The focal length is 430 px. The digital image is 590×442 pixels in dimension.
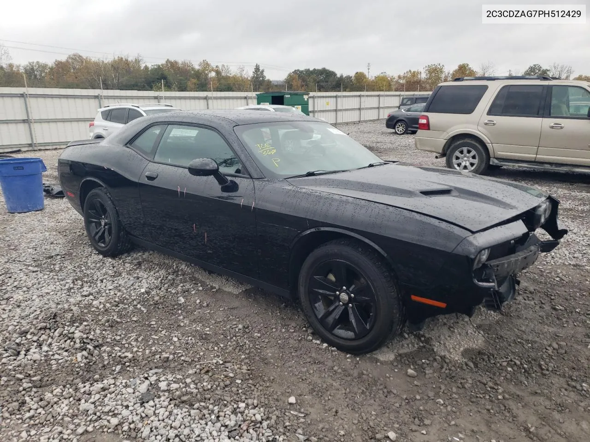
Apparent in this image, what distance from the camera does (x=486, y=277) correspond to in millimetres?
2461

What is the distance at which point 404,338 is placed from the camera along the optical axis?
3.11 metres

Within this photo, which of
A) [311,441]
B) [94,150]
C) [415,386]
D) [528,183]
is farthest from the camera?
[528,183]

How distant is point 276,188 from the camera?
316 cm

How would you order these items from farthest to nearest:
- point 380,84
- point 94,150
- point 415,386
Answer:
point 380,84, point 94,150, point 415,386

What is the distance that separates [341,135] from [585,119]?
5.81 m

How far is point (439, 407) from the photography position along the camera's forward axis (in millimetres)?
2447

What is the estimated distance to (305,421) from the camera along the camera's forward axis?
236 centimetres

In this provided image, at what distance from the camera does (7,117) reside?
603 inches

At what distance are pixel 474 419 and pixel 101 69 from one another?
36696 millimetres

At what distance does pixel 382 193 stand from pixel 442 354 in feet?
3.87

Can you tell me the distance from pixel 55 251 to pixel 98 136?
795cm

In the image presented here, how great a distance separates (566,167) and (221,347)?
767cm

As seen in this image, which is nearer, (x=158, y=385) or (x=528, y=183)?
(x=158, y=385)

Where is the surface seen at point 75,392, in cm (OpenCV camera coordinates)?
(-134, 104, 259)

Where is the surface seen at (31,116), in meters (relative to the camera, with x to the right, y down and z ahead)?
(-9.82, -3.90, 15.85)

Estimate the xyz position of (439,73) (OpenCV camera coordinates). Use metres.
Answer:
(16.07, -16.43, 47.38)

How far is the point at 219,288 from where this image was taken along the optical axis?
3.95 m

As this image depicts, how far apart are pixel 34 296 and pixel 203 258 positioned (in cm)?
156

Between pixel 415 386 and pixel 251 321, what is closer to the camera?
pixel 415 386

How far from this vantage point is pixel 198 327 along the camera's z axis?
3.31 metres

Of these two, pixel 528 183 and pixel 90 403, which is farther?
pixel 528 183

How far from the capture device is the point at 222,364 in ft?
9.31
